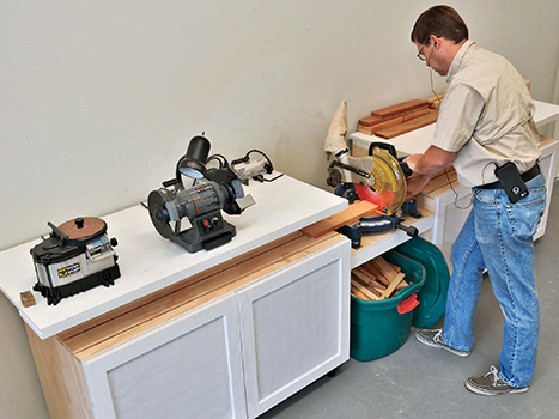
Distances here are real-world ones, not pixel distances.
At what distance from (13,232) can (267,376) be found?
1.12m

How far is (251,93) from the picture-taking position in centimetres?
274

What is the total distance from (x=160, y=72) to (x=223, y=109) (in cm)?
35

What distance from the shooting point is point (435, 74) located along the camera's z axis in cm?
357

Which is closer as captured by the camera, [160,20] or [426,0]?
[160,20]

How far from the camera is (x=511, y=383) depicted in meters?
2.64

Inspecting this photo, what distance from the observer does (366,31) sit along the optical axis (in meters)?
3.09

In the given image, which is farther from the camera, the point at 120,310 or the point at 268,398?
the point at 268,398

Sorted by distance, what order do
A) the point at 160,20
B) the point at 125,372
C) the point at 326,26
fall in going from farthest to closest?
the point at 326,26 → the point at 160,20 → the point at 125,372

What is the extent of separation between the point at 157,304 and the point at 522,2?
315 centimetres

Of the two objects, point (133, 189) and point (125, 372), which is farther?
point (133, 189)

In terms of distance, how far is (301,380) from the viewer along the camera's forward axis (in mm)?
2563

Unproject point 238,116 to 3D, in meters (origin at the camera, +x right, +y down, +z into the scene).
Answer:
(-0.18, -0.42, 2.73)

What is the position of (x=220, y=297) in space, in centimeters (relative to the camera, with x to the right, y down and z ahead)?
(-21, 31, 212)

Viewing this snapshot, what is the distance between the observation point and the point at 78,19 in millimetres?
2148

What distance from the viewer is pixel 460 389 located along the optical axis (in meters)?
2.69

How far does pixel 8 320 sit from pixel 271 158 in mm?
1359

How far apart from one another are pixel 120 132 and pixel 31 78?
0.39m

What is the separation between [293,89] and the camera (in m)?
2.89

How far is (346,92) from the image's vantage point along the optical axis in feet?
10.3

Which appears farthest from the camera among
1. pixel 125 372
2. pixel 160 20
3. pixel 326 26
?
pixel 326 26

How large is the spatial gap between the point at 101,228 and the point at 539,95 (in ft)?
11.8

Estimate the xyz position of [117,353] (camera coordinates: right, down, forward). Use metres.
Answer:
(-0.51, 0.45, 1.90)
